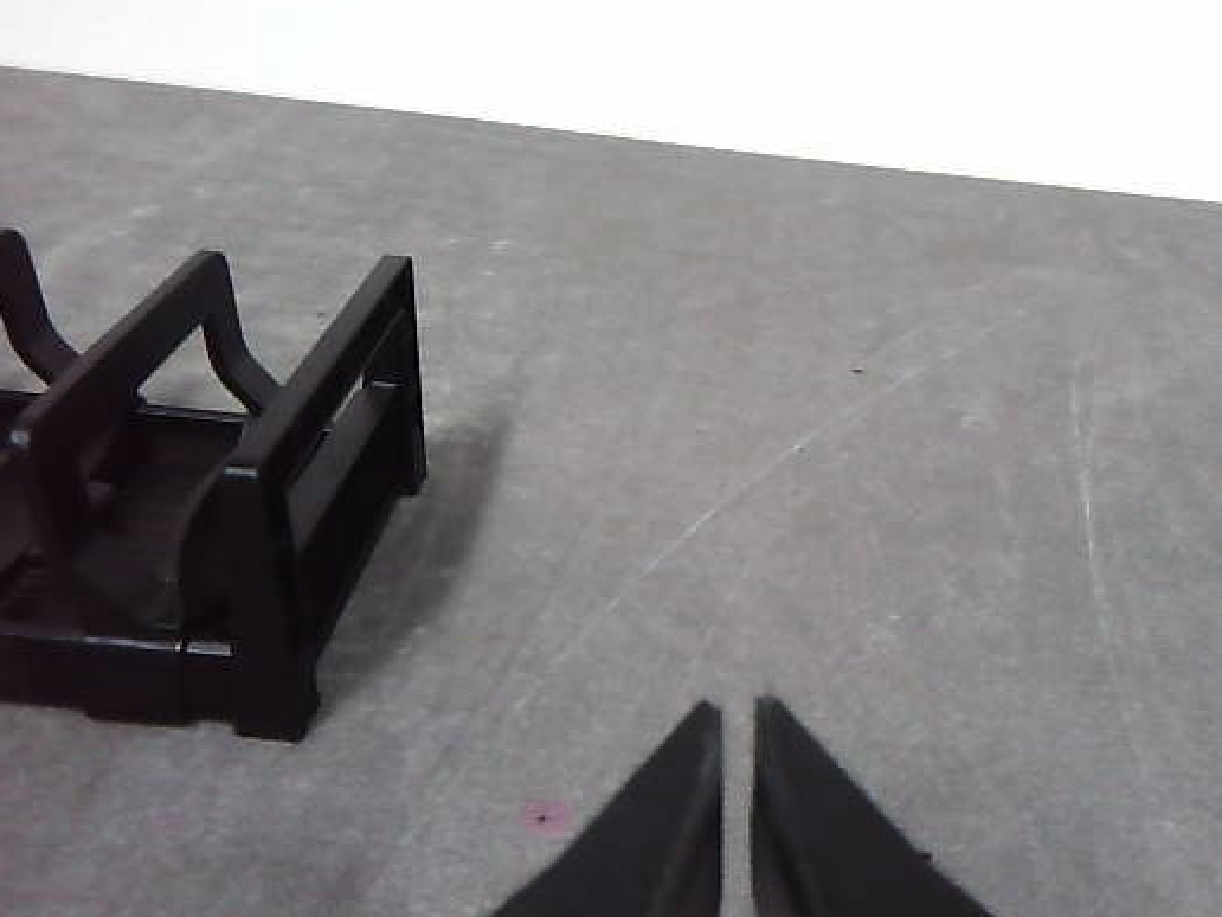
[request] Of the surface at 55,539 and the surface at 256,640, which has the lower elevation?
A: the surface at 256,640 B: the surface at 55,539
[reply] A
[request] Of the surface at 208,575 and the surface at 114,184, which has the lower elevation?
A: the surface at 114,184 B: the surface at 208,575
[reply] A
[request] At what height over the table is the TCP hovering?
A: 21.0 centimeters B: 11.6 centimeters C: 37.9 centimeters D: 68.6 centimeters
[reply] B
